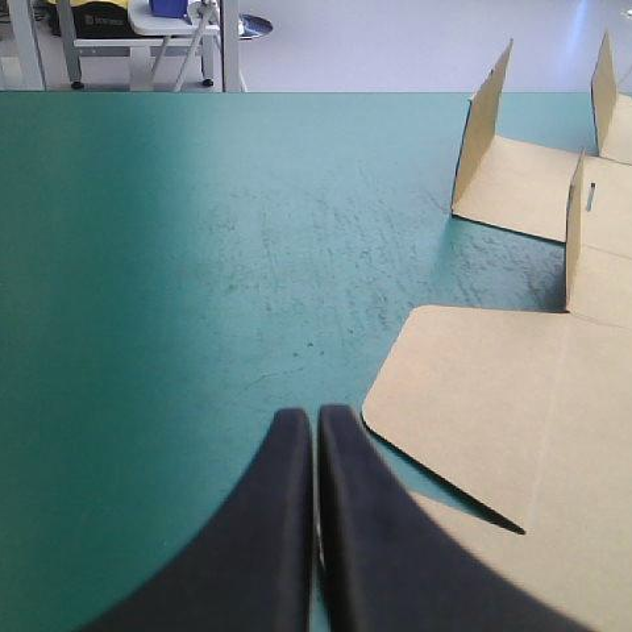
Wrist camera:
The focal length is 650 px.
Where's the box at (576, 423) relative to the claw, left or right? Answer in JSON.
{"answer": "right"}
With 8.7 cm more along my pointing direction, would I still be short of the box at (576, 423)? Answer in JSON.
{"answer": true}
